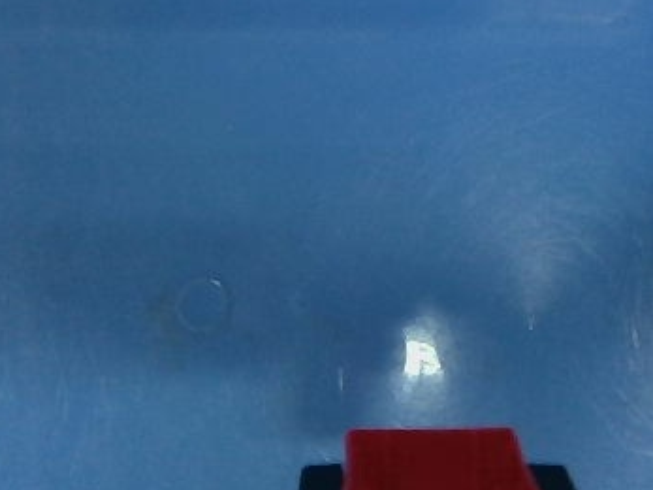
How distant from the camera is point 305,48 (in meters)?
0.262

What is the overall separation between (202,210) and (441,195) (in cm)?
7.3

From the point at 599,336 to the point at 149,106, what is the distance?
155mm

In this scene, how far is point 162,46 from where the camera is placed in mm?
262

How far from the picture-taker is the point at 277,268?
0.266 metres

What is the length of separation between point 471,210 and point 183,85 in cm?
9.5

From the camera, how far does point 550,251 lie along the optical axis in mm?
267

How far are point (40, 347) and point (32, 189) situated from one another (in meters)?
0.047

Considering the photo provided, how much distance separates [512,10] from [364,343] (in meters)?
0.112

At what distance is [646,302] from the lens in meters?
0.268

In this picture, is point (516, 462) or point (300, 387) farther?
point (300, 387)

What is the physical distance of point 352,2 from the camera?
10.28 inches

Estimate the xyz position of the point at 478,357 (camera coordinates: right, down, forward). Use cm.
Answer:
(4.7, 3.5, 26.9)

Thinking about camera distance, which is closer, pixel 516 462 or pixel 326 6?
pixel 516 462

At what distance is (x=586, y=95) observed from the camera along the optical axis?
0.864 feet

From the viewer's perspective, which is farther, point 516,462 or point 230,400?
point 230,400

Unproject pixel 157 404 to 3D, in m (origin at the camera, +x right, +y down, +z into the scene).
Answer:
(-0.051, 0.048, 0.270)

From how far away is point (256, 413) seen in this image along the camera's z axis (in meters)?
0.270

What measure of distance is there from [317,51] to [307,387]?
10.2cm

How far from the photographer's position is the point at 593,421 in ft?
0.889

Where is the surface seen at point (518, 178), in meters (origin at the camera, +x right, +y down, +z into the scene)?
(0.059, -0.021, 0.265)
